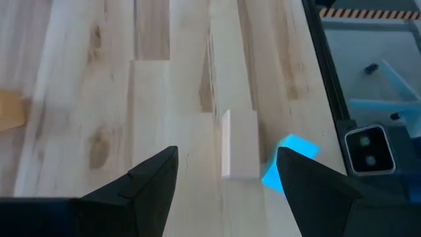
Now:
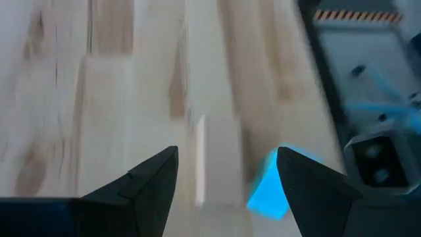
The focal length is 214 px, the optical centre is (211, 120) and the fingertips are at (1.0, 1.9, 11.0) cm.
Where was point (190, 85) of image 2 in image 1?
[216, 87]
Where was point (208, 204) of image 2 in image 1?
[231, 178]
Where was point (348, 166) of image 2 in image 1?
[345, 154]
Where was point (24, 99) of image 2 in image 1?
[89, 94]
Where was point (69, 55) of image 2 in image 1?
[121, 60]
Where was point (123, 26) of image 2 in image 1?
[161, 36]
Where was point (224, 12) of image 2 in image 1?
[244, 25]
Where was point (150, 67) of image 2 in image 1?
[184, 71]
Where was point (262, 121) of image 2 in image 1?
[275, 116]
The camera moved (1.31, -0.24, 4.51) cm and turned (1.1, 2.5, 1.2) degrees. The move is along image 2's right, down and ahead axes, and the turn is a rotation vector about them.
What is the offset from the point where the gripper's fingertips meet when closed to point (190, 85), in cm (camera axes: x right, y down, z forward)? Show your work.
Match in image 1: (216, 87)
Lens distortion: small
Without the rotation = (216, 87) rotated by (-1.1, -2.5, -1.2) degrees = (206, 91)
Disparity in x = 206 - 190 = 16 px
Pixels from centre = 206 - 211 = -5 px
Depth = (focal length · move right - pixels from centre · move ahead) / disparity = (214 · 1.31 - (-5) · 4.51) / 16 = (280.34 - (-22.55)) / 16 = 302.89 / 16 = 18.9 cm
Right of the camera = (x - centre x) · depth / focal length = (190 - 211) · 18.9 / 214 = -1.9 cm
Down from the camera = (y - centre y) · depth / focal length = (85 - 120) · 18.9 / 214 = -3.1 cm
From the fingertips = (right, down, depth) - fingertips = (-1.9, -3.1, 18.9) - (1.0, 1.9, 11.0) = (-2.9, -5.0, 7.9) cm
Between the fingers? no
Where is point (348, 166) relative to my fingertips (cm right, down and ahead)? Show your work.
Match in image 1: (345, 154)
Lens distortion: small
Without the rotation = (345, 154) rotated by (-1.1, -2.5, -1.2) degrees = (333, 155)
Disparity in x = 333 - 348 = -15 px
Pixels from centre = 333 - 211 = 122 px
Depth = (focal length · move right - pixels from centre · move ahead) / disparity = (214 · 1.31 - 122 · 4.51) / (-15) = (280.34 - 550.22) / (-15) = -269.88 / (-15) = 18.0 cm
Right of the camera ≈ 11.7 cm
Down from the camera ≈ 4.0 cm
From the fingertips = (right, down, depth) - fingertips = (11.7, 4.0, 18.0) - (1.0, 1.9, 11.0) = (10.7, 2.1, 7.0) cm
Between the fingers? no
